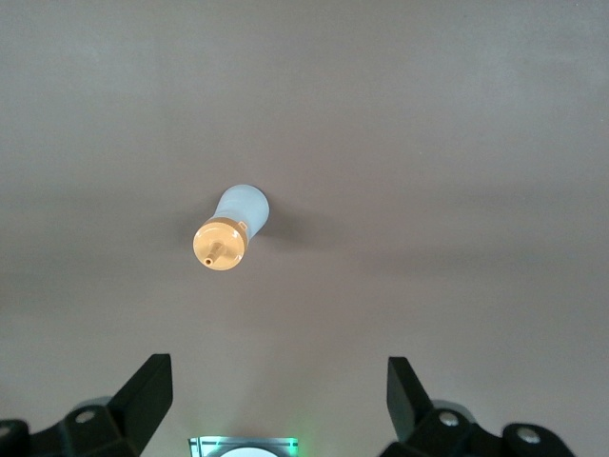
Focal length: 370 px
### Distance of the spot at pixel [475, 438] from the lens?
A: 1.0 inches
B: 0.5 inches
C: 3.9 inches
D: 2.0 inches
C: 3.9 inches

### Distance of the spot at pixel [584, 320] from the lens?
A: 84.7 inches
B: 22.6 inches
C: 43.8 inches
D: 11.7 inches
B: 22.6 inches

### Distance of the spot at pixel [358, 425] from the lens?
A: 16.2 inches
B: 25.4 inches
B: 25.4 inches

